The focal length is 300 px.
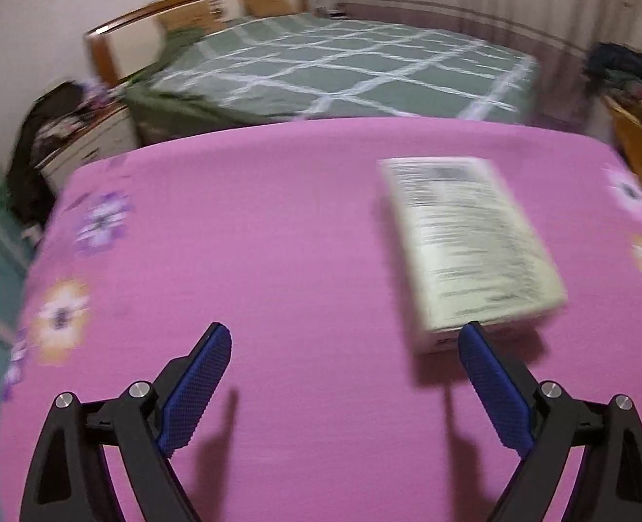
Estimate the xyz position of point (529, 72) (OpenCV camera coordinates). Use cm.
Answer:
(104.6, -95.0, 101.7)

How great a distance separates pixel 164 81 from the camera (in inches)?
45.03

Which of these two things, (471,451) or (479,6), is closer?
(471,451)

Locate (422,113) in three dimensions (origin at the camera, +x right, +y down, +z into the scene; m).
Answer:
(0.242, -0.356, 0.632)

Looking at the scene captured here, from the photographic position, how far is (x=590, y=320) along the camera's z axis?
12.4 cm

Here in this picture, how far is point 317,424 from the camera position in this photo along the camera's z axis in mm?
117

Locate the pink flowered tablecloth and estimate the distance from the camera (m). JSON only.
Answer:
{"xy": [255, 267], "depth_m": 0.167}

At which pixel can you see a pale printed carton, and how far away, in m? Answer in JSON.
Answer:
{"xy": [469, 247], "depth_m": 0.131}

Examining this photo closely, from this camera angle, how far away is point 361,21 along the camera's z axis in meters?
1.803

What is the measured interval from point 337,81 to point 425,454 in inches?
37.96

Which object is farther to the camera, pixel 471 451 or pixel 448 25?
pixel 448 25

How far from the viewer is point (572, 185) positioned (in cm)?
18.6

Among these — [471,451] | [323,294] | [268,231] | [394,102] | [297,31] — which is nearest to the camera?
[471,451]

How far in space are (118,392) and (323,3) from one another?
3457 millimetres

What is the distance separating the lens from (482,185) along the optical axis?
0.511 ft

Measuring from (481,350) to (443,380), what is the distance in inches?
1.72

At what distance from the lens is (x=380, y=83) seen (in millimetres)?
793

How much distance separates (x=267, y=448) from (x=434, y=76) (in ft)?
3.605

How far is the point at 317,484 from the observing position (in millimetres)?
100

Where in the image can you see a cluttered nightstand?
(89, 140)
